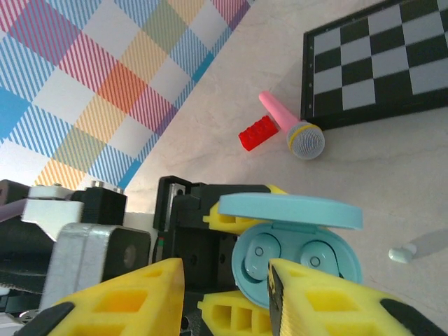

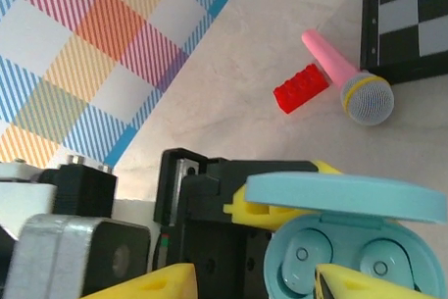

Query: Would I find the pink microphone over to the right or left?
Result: right
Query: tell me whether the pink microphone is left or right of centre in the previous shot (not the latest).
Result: right
